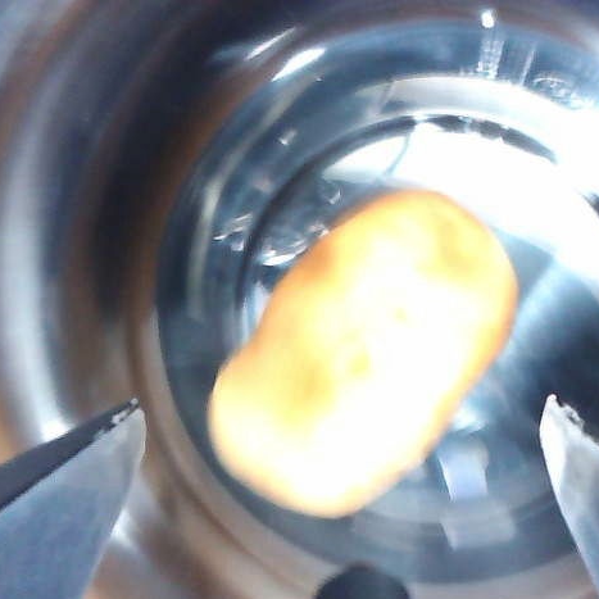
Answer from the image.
[request] Operator question: how far should I jog the arm left/right and up/down to center on the orange-brown potato in cm? Answer in a sentence.
[reply] Go 0.1 centimetres to the right and 1.7 centimetres up.
[request] What distance is the orange-brown potato from the camera at in cm? Answer in a sentence.
[reply] The depth is 12.8 centimetres.
